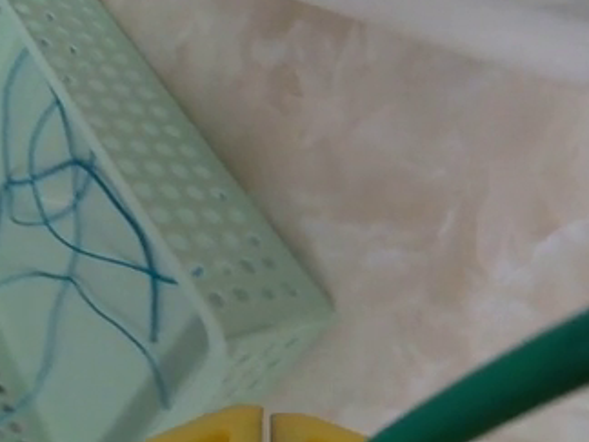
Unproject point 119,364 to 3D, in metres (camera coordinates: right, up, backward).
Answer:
(-0.102, -0.083, -0.414)

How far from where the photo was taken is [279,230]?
1.100ft

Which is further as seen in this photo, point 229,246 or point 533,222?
point 229,246

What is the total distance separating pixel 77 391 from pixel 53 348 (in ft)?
0.12

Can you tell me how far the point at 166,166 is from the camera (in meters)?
0.31

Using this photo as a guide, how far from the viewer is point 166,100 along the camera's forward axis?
0.36 meters

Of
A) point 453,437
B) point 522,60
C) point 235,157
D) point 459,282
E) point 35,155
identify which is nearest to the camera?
point 453,437

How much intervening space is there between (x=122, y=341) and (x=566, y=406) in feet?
0.82

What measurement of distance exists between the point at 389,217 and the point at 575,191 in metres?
0.07

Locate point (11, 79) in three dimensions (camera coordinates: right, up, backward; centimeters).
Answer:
(-19.4, 9.7, -47.9)

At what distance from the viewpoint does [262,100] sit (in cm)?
34.0

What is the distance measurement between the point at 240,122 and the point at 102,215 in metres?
0.12

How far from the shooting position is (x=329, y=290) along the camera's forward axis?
319mm

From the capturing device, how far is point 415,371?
293 mm

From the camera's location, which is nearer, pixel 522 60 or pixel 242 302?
pixel 522 60

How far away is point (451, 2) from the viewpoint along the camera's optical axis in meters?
0.16

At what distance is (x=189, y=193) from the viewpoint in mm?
306

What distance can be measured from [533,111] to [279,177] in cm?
12.2

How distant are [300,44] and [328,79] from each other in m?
0.02

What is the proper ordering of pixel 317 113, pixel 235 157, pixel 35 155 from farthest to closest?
pixel 35 155, pixel 235 157, pixel 317 113

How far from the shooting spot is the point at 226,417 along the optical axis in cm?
8.9

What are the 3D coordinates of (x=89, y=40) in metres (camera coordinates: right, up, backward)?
(-0.105, 0.092, -0.358)

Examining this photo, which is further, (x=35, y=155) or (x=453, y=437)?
(x=35, y=155)
